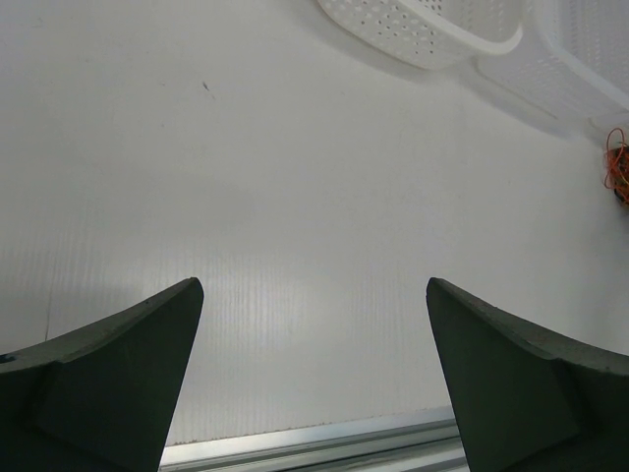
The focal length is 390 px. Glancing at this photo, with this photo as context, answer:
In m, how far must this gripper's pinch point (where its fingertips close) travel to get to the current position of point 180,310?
0.045

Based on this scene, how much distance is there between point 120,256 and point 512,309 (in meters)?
0.422

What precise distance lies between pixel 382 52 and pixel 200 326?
13.22 inches

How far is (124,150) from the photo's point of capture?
0.912ft

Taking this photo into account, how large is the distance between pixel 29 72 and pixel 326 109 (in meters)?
0.230

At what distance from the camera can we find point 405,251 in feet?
1.260

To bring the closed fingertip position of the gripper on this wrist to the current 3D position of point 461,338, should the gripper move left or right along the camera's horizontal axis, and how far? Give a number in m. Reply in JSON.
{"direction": "right", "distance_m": 0.049}

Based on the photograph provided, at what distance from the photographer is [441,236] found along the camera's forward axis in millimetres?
410

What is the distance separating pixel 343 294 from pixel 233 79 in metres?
0.209

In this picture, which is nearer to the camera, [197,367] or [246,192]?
[197,367]

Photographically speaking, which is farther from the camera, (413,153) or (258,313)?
(413,153)

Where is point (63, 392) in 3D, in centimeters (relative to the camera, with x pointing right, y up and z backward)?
(-4.4, -2.7, -7.1)

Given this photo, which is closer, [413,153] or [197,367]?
[197,367]

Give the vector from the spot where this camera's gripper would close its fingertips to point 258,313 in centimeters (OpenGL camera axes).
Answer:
(-3.5, -3.7, -16.0)

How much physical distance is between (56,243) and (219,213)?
11.0 centimetres

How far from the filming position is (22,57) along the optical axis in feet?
0.846

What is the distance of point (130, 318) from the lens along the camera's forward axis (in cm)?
10.3

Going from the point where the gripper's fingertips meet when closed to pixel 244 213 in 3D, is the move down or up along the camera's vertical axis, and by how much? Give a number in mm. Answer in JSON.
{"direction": "up", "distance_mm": 43}

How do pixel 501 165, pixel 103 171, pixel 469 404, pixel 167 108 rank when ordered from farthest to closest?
pixel 501 165
pixel 167 108
pixel 103 171
pixel 469 404

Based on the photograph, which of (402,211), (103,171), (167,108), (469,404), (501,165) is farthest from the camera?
(501,165)

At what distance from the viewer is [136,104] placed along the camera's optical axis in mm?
286

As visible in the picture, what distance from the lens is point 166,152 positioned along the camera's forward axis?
0.291 metres

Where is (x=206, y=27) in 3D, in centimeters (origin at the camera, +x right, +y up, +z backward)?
(-8.1, 18.3, -32.0)

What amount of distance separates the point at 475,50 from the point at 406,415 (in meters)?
0.352

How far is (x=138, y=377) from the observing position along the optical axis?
0.327 feet

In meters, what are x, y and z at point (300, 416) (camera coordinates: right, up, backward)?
(-0.003, -0.141, -0.316)

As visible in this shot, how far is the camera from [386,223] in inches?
14.89
